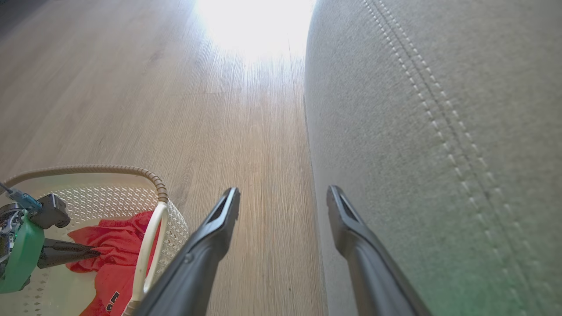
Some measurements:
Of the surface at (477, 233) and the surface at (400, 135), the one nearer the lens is the surface at (477, 233).
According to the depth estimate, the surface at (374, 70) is 15 cm from the camera.
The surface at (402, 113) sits 12 cm from the camera.
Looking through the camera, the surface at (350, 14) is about 19 cm away.
